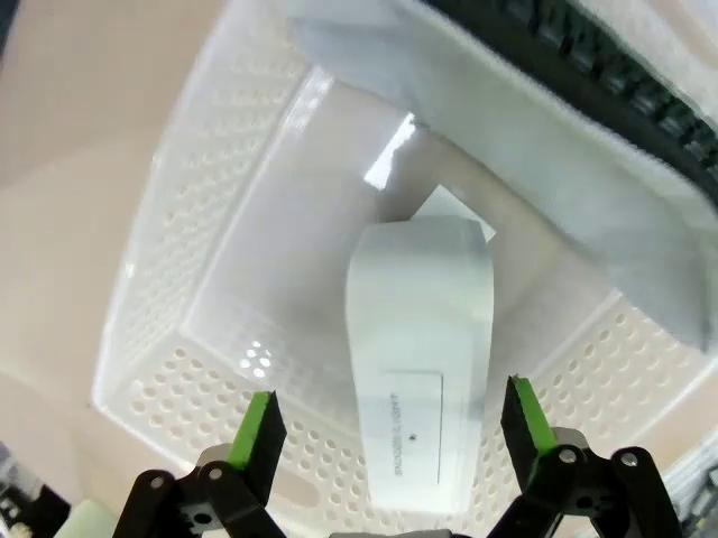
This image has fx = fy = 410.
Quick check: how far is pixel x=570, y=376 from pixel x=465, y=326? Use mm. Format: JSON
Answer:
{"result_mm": 103}
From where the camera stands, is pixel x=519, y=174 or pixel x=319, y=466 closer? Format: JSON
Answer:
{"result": "pixel x=519, y=174"}
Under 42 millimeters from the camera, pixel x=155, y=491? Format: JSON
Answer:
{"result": false}
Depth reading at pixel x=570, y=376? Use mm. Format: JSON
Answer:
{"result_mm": 191}
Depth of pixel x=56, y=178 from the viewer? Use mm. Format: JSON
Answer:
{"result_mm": 209}
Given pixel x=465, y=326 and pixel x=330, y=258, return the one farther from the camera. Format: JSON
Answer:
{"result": "pixel x=330, y=258"}
